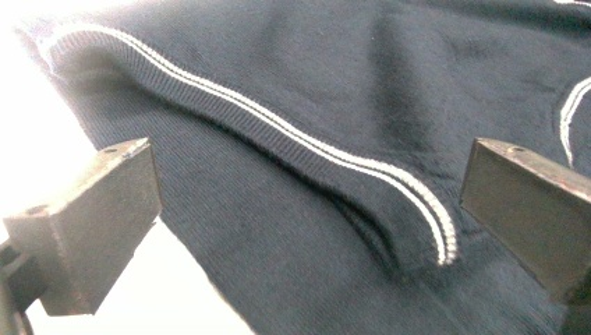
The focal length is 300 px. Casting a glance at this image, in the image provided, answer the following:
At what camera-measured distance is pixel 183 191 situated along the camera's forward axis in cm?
12.7

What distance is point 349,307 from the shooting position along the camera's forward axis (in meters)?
0.113

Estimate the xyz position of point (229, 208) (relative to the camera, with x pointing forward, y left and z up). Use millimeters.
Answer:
(126, 27, -17)

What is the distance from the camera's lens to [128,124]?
13.8cm

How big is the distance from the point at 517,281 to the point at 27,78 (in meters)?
0.252

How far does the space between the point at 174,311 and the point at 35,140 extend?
0.098m

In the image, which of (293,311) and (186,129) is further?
(186,129)

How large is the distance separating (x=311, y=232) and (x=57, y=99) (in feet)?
0.449

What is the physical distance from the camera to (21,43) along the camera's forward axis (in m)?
0.160

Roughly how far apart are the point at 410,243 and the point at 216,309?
0.080 metres

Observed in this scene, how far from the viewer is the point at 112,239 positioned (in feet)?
0.211

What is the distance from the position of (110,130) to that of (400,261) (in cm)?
13.7

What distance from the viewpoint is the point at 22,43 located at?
0.160 m

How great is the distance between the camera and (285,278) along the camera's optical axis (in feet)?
0.371

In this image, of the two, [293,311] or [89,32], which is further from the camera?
[89,32]

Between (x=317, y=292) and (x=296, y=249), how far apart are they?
18mm

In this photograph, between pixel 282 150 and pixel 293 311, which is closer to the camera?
pixel 293 311

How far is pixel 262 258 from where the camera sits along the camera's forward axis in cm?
11.6

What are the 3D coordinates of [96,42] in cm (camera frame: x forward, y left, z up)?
(14.1, 9.3, 5.9)

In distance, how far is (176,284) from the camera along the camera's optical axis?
10.6 centimetres

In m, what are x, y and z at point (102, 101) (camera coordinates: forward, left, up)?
(0.149, 0.096, 0.033)
